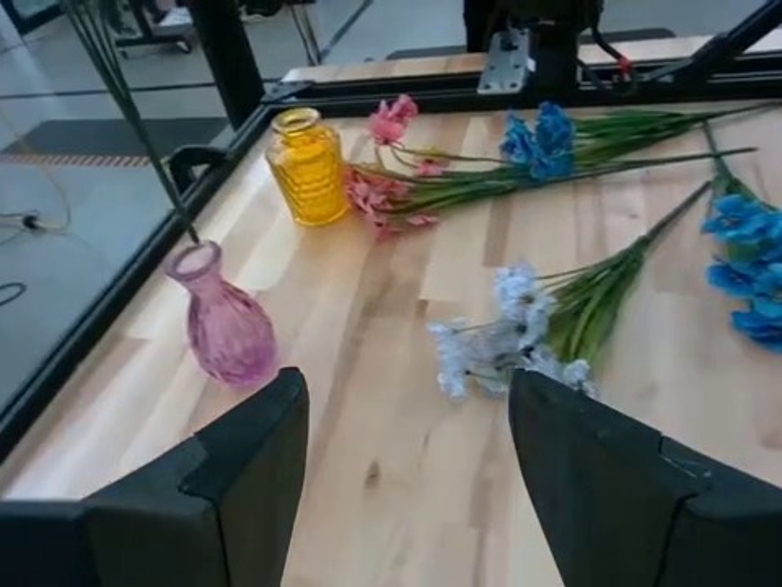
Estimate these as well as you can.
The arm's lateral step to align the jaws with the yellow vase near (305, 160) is 65 mm to the left.
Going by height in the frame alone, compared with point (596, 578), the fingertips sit higher.
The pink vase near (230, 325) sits 363 mm from the camera.
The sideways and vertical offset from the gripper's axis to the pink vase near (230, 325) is 102 mm to the left and 86 mm down.
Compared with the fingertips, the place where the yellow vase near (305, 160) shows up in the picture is higher.
